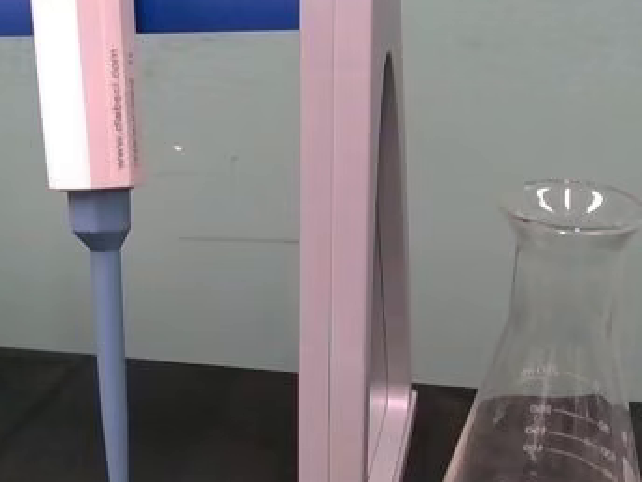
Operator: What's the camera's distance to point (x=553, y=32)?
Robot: Point (x=553, y=32) lies at roughly 572 mm from the camera.
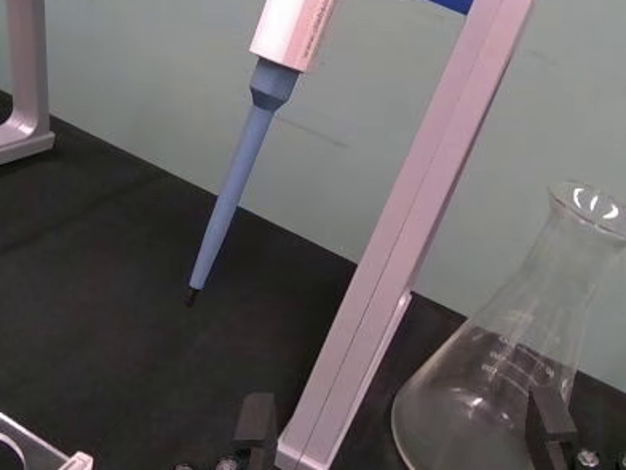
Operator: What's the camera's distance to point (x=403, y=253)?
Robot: Point (x=403, y=253) lies at roughly 252 mm from the camera.
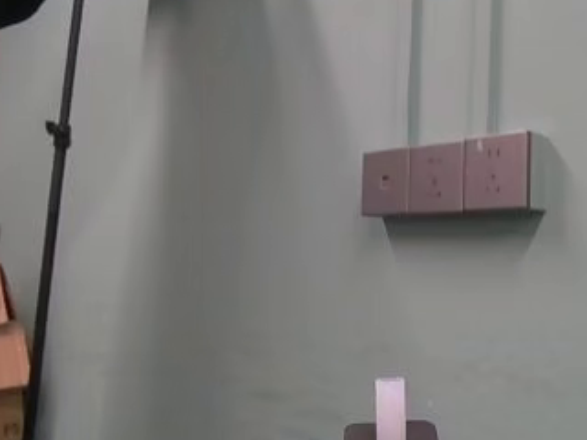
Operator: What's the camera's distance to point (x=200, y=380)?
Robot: Point (x=200, y=380) lies at roughly 1327 mm from the camera.
